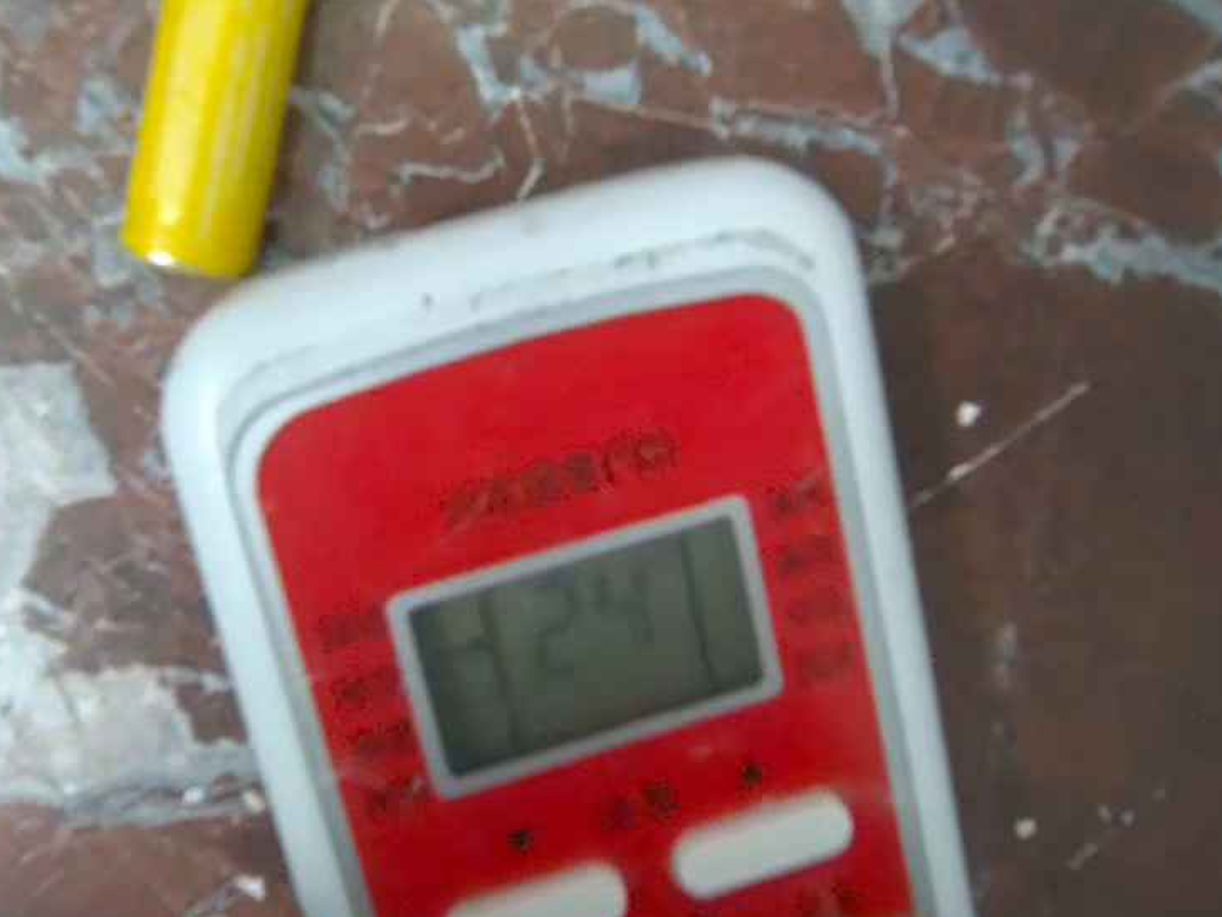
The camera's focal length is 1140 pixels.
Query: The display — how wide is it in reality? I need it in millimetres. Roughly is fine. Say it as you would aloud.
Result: fifteen millimetres
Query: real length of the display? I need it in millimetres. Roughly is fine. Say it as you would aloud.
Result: twenty-seven millimetres
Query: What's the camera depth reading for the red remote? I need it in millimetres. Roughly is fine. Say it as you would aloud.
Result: ninety millimetres
